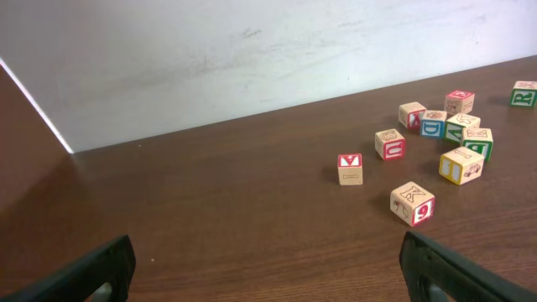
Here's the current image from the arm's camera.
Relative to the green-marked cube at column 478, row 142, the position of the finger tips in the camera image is lower.
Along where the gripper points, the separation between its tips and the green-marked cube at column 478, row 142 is 9.2 inches.
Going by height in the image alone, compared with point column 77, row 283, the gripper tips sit higher.
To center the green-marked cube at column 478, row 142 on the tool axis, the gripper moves 10.2 inches right and 2.5 inches down.
